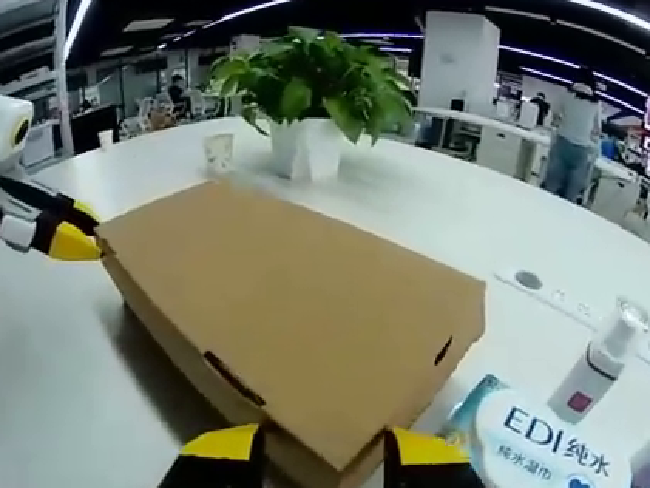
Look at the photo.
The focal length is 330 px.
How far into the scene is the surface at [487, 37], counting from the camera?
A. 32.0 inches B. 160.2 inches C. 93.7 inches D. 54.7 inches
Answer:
B
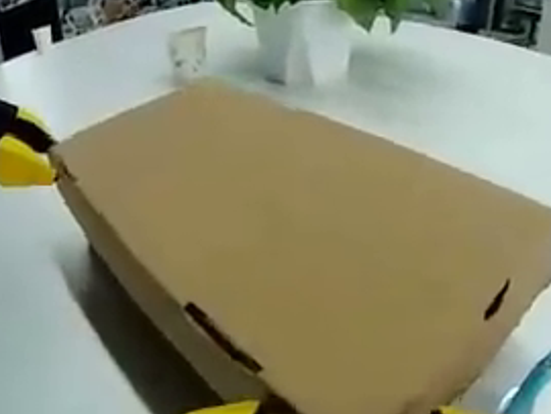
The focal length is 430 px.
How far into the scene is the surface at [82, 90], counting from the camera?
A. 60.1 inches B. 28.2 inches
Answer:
B
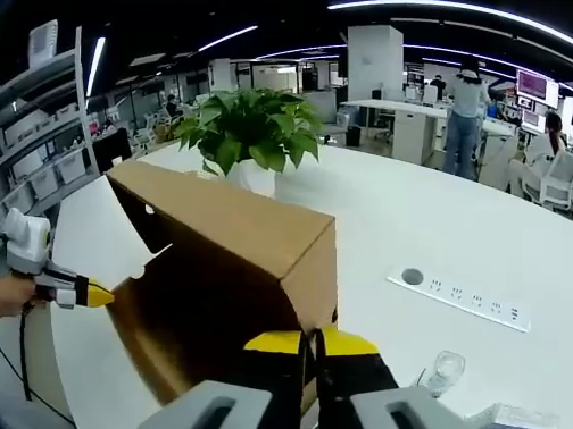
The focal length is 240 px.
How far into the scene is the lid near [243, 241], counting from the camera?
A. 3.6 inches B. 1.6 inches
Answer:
A
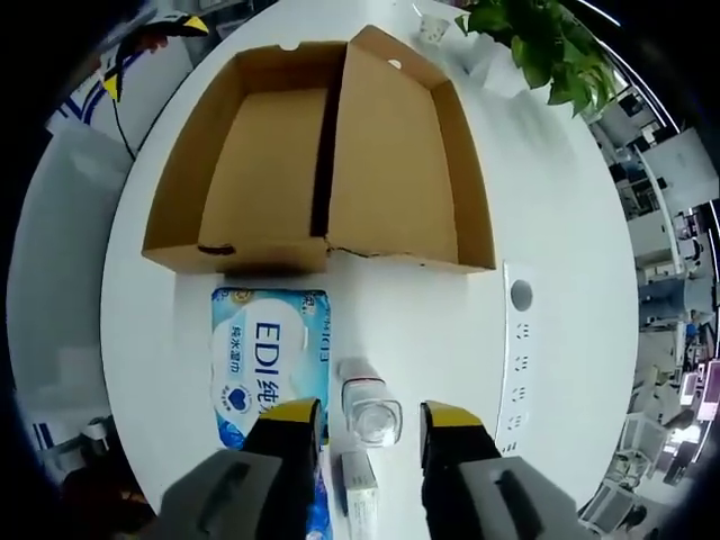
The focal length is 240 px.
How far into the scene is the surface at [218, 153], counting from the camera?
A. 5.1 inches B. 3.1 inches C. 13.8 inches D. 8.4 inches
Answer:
D
